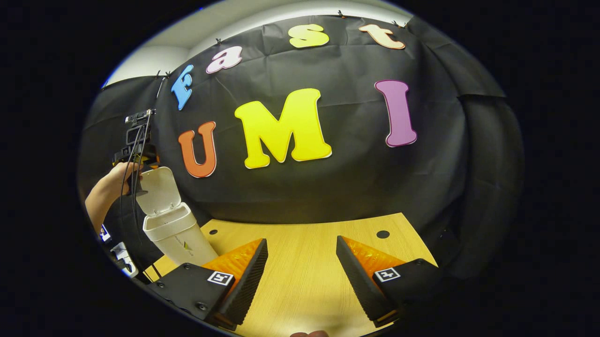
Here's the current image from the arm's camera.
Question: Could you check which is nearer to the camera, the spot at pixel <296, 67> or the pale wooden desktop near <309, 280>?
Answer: the pale wooden desktop near <309, 280>

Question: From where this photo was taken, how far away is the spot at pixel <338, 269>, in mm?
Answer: roughly 375 mm

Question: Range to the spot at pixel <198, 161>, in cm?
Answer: roughly 63.9 cm

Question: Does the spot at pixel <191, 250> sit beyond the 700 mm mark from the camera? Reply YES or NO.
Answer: NO

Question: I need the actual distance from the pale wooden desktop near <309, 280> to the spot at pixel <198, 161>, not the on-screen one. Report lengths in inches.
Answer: roughly 30.1 in

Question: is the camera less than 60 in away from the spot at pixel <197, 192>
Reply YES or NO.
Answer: YES

